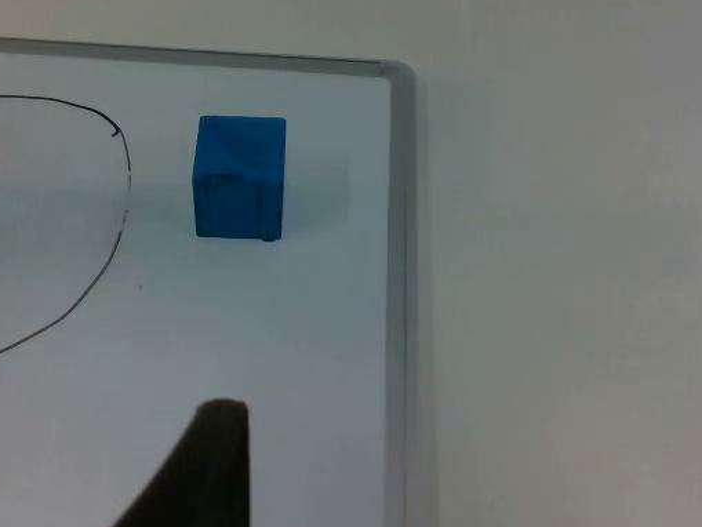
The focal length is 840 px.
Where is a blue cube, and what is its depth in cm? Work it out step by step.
Position in the image: (240, 175)
Endpoints: (236, 238), (240, 117)
Span in the image = sqrt((240 - 236)^2 + (238 - 117)^2) = 121 px
Actual span ≈ 6.9 cm
Depth = focal length * actual span / span in the image = 840 * 6.9 / 121 = 47.9 cm
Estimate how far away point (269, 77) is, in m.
0.577
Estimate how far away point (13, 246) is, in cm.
48.2
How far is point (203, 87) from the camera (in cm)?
57.1
